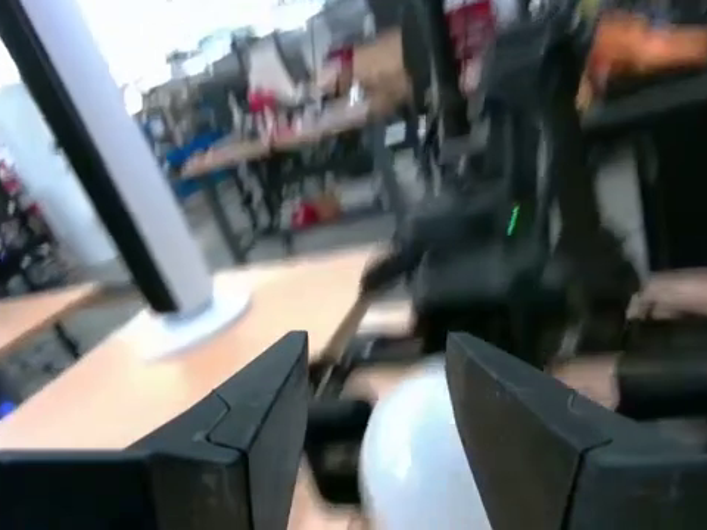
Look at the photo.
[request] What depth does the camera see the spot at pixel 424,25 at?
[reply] 87.2 centimeters.
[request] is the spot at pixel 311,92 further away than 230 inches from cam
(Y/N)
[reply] N.
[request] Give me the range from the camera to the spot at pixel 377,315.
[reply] 87.3 centimeters.
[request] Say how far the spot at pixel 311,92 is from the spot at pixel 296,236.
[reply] 91.8 centimeters.
